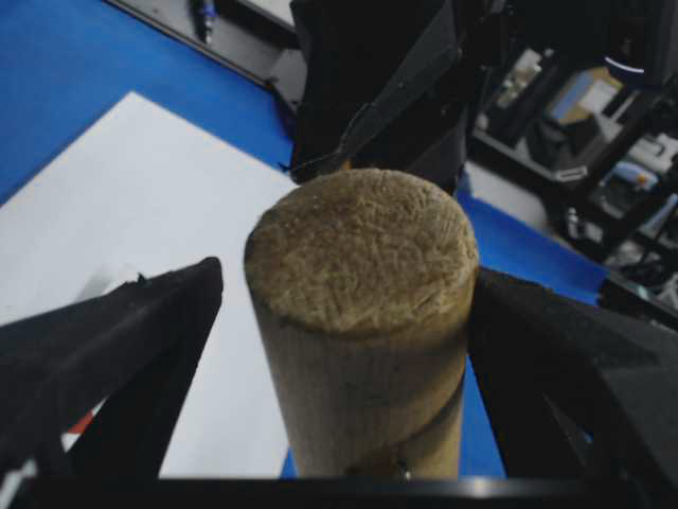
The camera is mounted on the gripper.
between the spot at pixel (x=595, y=349) and the spot at pixel (x=407, y=48) which is further from camera
=> The spot at pixel (x=407, y=48)
Compute the depth of the spot at pixel (x=141, y=79) in camera coordinates. Give it in cm.
=> ~60.1 cm
So how far away from us is the spot at pixel (x=199, y=473) in this picture in cm?
=> ~36.1 cm
what is distance of the spot at pixel (x=40, y=378) to the camera
Give it in cm.
=> ~9.2 cm
